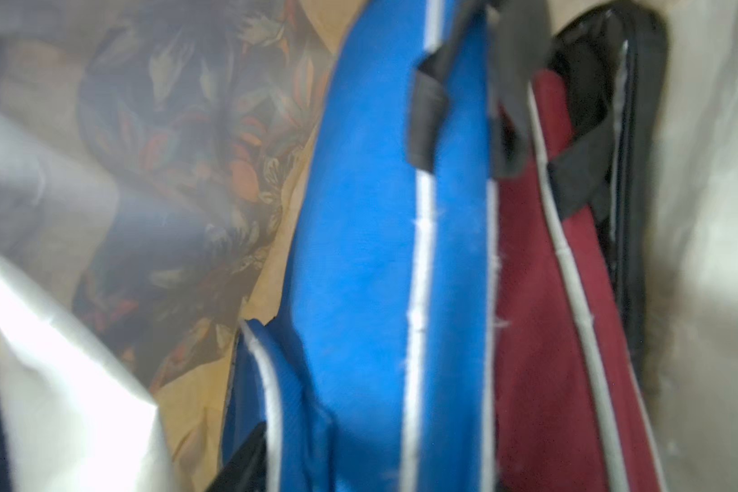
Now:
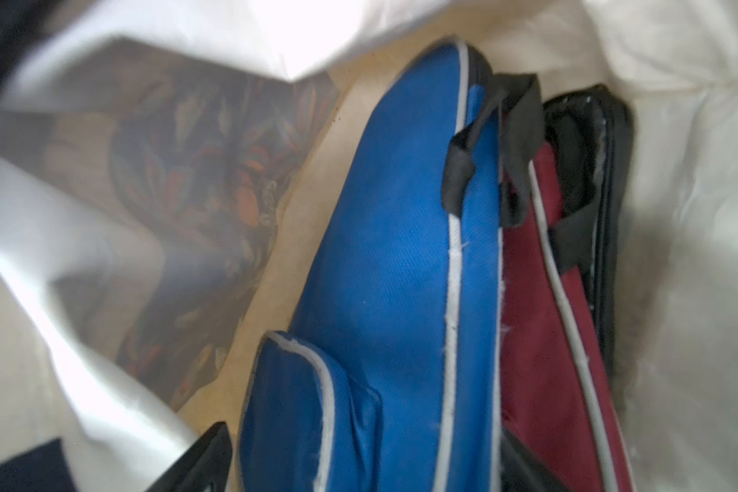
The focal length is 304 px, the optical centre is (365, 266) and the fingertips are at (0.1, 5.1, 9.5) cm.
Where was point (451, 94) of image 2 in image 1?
out of view
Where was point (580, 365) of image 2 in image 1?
[582, 326]
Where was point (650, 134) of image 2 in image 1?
[687, 39]
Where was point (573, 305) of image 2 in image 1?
[576, 253]
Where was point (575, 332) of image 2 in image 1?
[577, 286]
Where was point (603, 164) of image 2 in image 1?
[624, 84]
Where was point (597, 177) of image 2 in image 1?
[617, 101]
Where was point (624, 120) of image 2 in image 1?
[651, 29]
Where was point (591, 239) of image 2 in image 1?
[610, 179]
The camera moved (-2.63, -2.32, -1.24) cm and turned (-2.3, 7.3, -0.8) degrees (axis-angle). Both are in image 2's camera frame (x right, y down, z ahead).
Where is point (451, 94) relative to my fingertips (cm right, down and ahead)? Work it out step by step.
In image 1: out of view, so can't triangulate
Depth ≈ 11.5 cm
Right of the camera ≈ 3.3 cm
Down from the camera ≈ -6.1 cm
From the fingertips = (right, down, depth) - fingertips = (3.3, -6.1, 11.5) - (0.1, 5.1, 9.5) = (3.2, -11.2, 2.0) cm
Would the fingertips close on that exact spot? no
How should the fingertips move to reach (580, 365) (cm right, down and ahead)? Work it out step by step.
In image 1: (582, 326)
Lens distortion: small
With the camera's turn undone = (582, 326) rotated by (2.3, -7.3, 0.8) degrees = (526, 312)
Shift in x = 526 - 580 = -54 px
Pixels from centre = 526 - 365 = 161 px
Depth = (focal length * move right - pixels from centre * move ahead) / shift = (304 * (-2.63) - 161 * (-1.24)) / (-54) = (-799.52 - (-199.64)) / (-54) = -599.88 / (-54) = 11.1 cm
Right of the camera ≈ 7.9 cm
Down from the camera ≈ 3.4 cm
From the fingertips = (right, down, depth) - fingertips = (7.9, 3.4, 11.1) - (0.1, 5.1, 9.5) = (7.8, -1.7, 1.6) cm
Would the fingertips close on that exact spot? no
